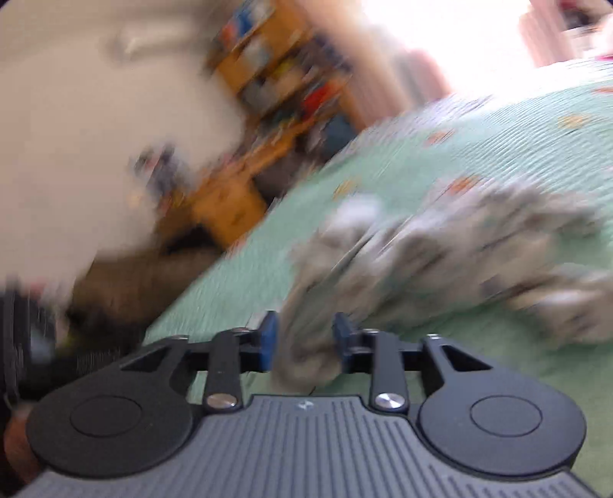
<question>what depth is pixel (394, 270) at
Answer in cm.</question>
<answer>From the lens, pixel (394, 270) is about 17.8 cm away.</answer>
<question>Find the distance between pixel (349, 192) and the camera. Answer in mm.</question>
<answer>Measured from the camera, pixel (349, 192) is 667 mm away.</answer>
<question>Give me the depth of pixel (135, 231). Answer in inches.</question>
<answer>The camera is separated from pixel (135, 231) by 62.7 in.</answer>
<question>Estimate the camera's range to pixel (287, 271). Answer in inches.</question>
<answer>From where the picture was taken, pixel (287, 271) is about 18.6 in away.</answer>
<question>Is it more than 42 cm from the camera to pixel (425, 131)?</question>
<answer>Yes.</answer>
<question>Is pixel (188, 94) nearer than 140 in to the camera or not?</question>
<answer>Yes.</answer>
